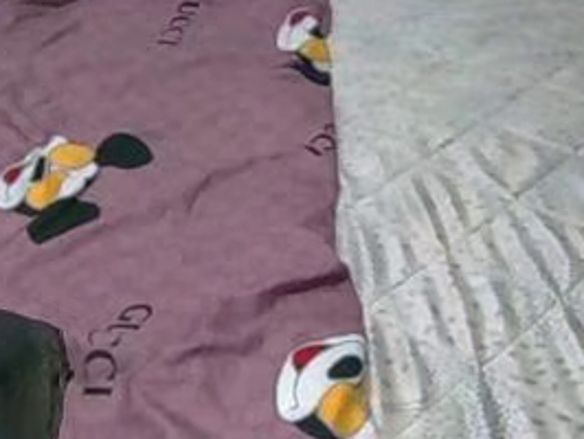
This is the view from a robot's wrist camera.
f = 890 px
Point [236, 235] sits 67.6 cm from the camera.
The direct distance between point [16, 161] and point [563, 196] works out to 46.3 cm.
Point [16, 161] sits 77.2 cm from the camera.
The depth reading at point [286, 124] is 80.8 cm.
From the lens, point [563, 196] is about 74.8 cm away.
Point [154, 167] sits 75.5 cm from the camera.
